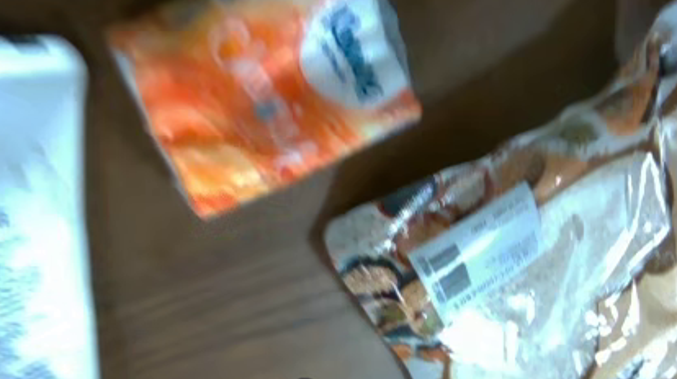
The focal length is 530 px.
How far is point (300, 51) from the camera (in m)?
0.141
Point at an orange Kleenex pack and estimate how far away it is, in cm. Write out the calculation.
Position in the image: (265, 71)
Edges: (150, 127), (394, 21)
Size in pixels = √((394 − 150)² + (127 − 21)²) = 266 px
Physical size ≈ 7.3 cm
Depth = focal length × physical size ÷ size in pixels = 530 × 7.3 ÷ 266 = 14.5 cm
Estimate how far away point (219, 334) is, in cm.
19.8
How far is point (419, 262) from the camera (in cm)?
19.4
